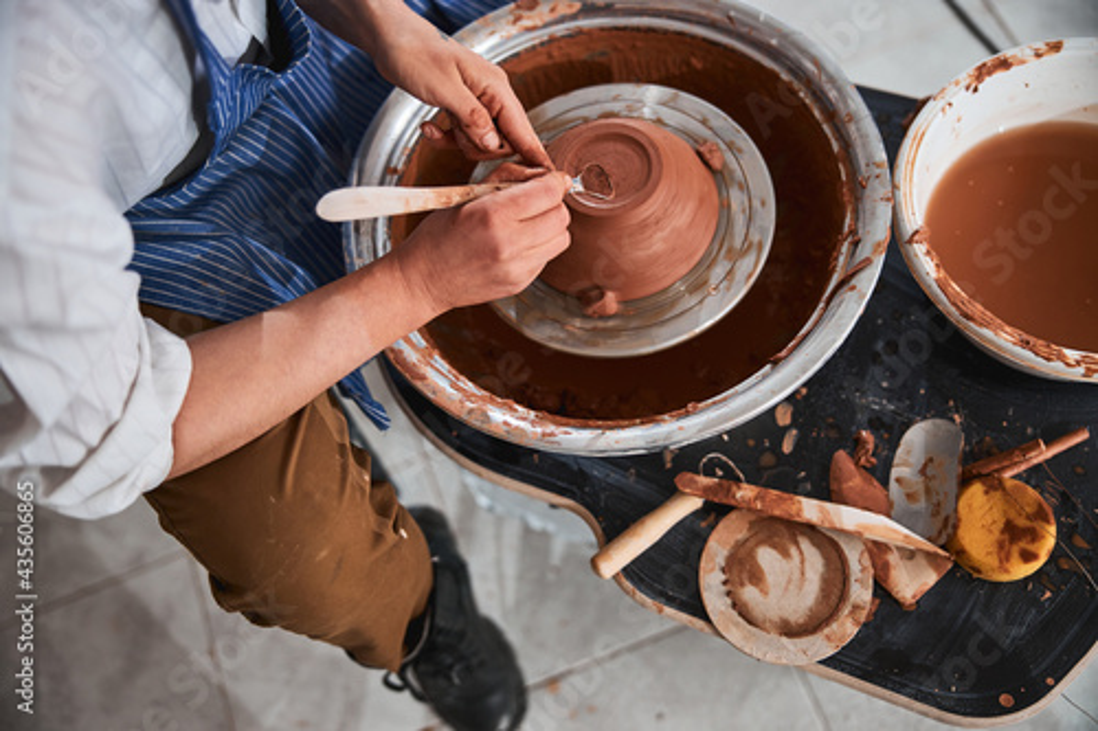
For my lab report, what is the width of the clay pot? (in cm)
Answer:
12.2 centimeters
Give an estimate of the overall length of the wooden handled tool at column 440, row 196. (in cm)
Answer:
19.5 centimeters
open gripper how much for the yellow sponge? (in cm)
Answer:
8.2 centimeters
